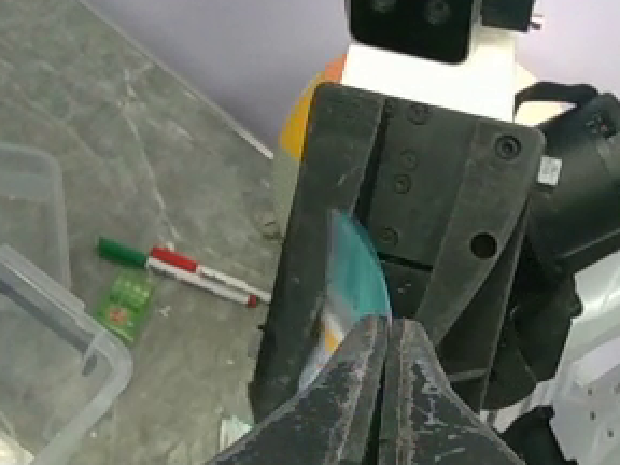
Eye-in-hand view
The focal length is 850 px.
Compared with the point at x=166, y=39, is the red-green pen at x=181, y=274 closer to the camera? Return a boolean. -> true
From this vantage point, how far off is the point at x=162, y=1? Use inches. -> The point at x=162, y=1 sits about 38 inches away.
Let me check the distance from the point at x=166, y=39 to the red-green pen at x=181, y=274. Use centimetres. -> ~36 centimetres
